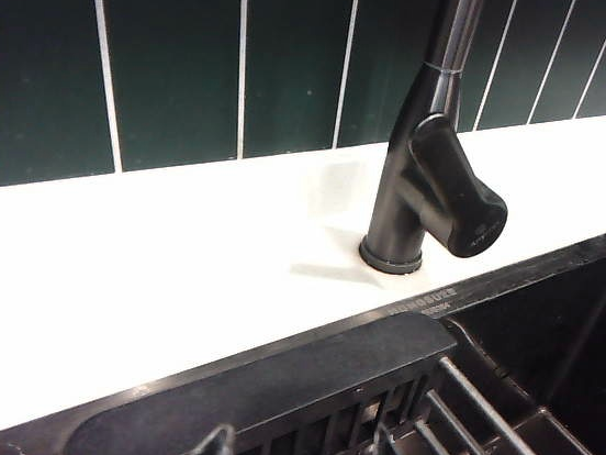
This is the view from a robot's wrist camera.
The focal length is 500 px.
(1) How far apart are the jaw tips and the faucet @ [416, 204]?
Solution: The faucet @ [416, 204] is 0.229 m away.
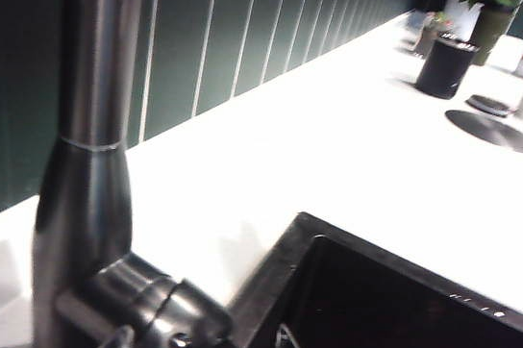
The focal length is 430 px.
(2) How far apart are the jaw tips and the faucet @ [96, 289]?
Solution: The faucet @ [96, 289] is 0.096 m away.
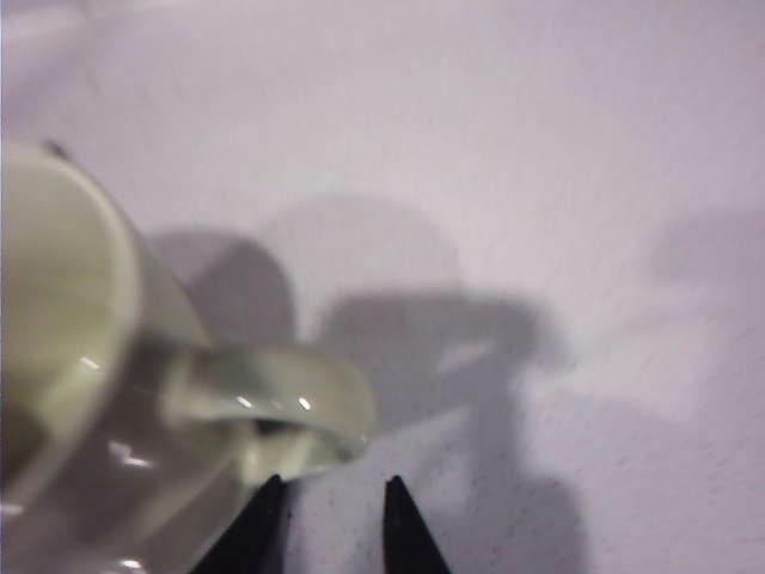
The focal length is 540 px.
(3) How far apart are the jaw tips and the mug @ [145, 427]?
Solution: The mug @ [145, 427] is 0.038 m away.
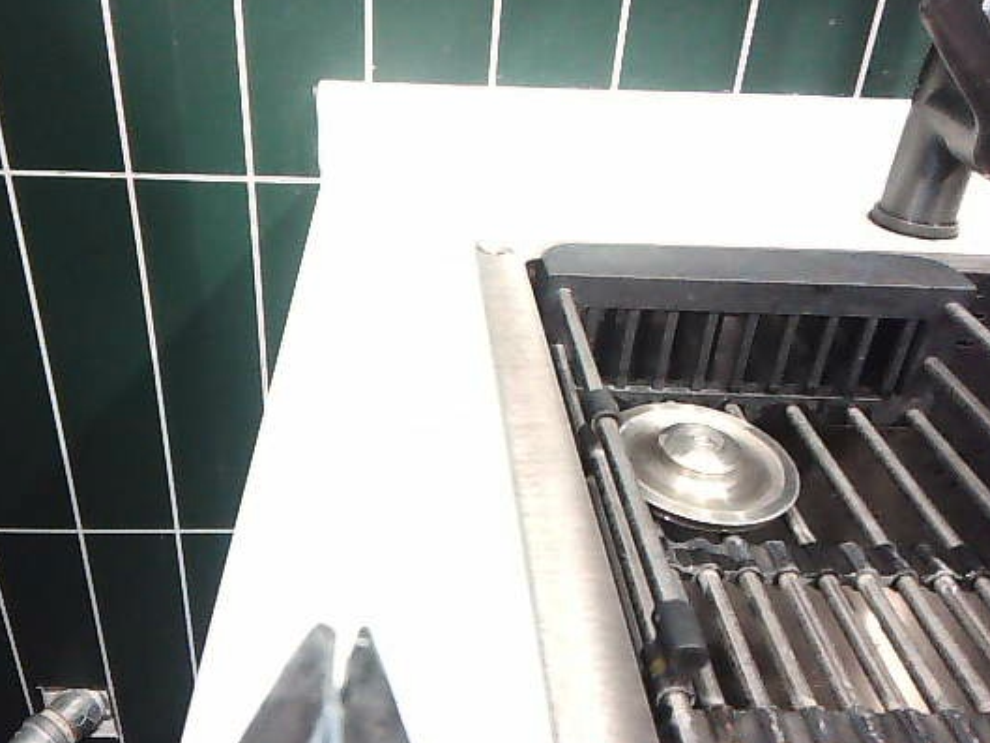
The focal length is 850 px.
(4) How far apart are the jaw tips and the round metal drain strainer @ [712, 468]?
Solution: The round metal drain strainer @ [712, 468] is 0.314 m away.
